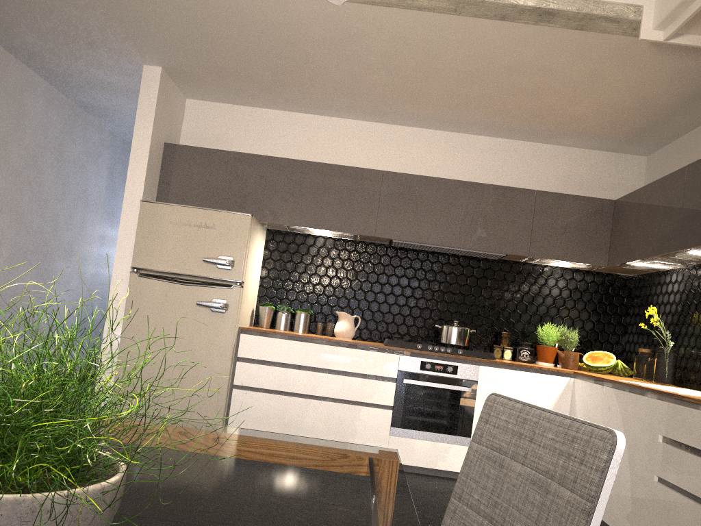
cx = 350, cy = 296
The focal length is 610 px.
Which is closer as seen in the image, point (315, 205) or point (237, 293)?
point (237, 293)

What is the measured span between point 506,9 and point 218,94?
2627 millimetres

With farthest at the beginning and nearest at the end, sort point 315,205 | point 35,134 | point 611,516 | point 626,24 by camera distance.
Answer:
point 35,134 → point 315,205 → point 611,516 → point 626,24

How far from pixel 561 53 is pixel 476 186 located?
1364 millimetres

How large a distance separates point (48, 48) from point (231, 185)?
64.2 inches

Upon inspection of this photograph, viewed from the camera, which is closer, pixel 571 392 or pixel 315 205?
pixel 571 392

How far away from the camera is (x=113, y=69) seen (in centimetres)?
470

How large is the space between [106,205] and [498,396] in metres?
6.30

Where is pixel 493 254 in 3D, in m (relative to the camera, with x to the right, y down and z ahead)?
(1.12, -0.33, 4.75)

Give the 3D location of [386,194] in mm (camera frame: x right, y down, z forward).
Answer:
(281, -798, 4737)

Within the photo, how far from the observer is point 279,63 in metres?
4.17

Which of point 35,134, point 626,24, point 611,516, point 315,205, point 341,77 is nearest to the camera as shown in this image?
point 626,24

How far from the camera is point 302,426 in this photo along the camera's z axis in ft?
14.5

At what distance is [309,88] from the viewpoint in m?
4.56

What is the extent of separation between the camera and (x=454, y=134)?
5109 mm

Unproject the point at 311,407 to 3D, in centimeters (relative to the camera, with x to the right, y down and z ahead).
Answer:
(-29, 81, 442)

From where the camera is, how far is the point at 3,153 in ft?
15.5

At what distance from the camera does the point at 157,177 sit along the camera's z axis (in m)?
4.73

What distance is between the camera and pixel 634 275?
497 centimetres

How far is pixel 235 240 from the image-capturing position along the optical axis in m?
4.38

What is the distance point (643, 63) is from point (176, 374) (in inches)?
141

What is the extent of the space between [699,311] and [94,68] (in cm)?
474

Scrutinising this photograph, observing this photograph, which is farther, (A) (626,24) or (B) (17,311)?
(B) (17,311)
